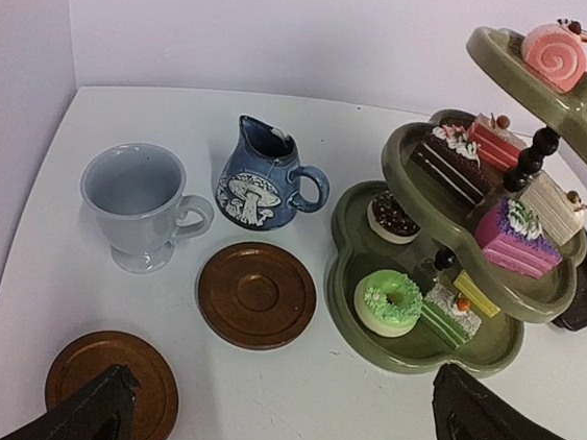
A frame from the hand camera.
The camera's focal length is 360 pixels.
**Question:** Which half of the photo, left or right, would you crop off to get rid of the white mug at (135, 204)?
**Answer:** Left.

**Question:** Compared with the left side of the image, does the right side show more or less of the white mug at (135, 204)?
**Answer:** Less.

